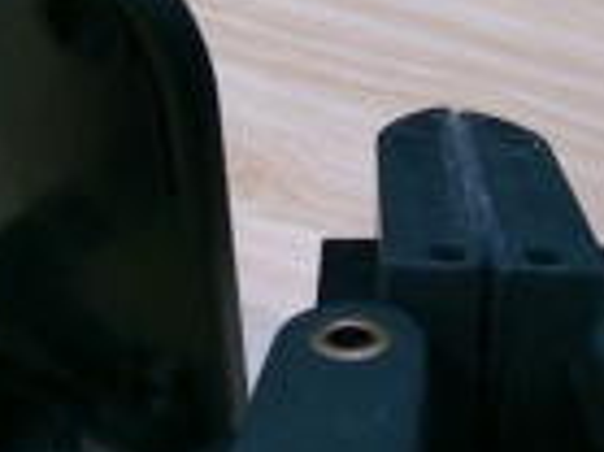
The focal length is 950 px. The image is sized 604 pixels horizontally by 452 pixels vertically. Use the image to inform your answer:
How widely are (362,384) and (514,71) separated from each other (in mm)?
268

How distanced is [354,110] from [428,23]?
2.20 inches

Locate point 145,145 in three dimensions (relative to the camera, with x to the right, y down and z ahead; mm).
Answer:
(-16, -9, 101)

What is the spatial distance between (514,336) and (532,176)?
22 mm

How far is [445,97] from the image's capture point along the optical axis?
0.313 m

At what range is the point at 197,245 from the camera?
0.108 m

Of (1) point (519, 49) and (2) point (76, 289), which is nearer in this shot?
(2) point (76, 289)

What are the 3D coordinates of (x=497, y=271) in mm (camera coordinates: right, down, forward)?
(17, 4, 80)

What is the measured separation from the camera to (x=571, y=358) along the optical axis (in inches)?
3.08

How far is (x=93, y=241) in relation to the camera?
0.118m

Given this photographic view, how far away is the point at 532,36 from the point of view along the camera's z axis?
33.2 centimetres

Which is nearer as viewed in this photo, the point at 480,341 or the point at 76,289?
the point at 480,341

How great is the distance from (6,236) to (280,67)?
214 millimetres

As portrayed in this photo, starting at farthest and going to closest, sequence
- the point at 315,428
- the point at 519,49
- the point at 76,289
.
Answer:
1. the point at 519,49
2. the point at 76,289
3. the point at 315,428

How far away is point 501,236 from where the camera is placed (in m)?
0.083

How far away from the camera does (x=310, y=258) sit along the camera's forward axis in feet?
0.887

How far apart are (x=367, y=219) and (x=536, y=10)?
12.2cm

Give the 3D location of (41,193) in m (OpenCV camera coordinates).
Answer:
(-0.031, -0.004, 0.117)

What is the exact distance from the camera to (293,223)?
280 millimetres

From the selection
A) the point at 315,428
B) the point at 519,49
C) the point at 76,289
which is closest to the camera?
the point at 315,428

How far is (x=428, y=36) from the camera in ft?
1.107

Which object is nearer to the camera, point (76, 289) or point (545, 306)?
point (545, 306)
